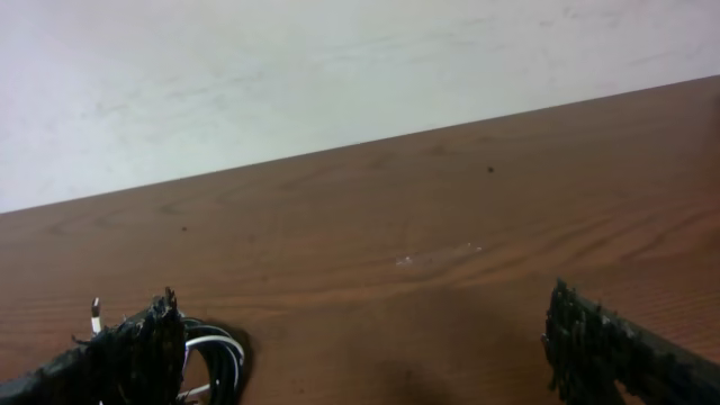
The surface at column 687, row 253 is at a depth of 30 cm.
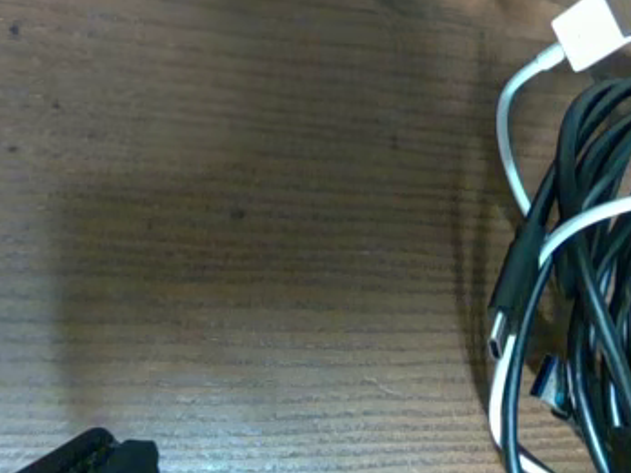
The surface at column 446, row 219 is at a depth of 16 cm.
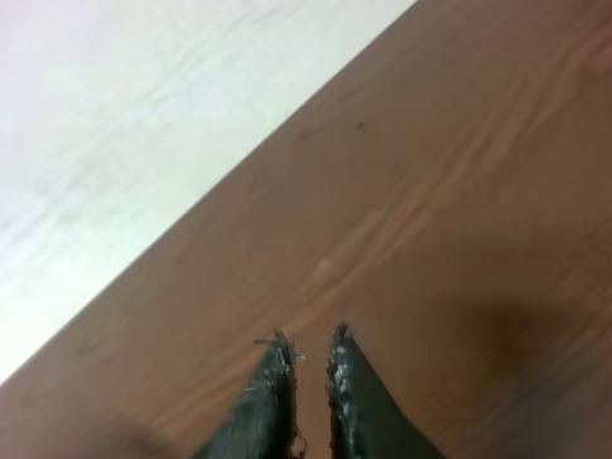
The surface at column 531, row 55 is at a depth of 38 cm.
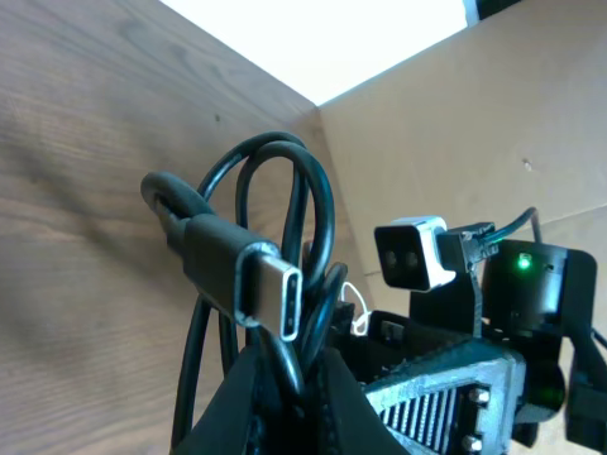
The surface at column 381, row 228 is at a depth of 26 cm.
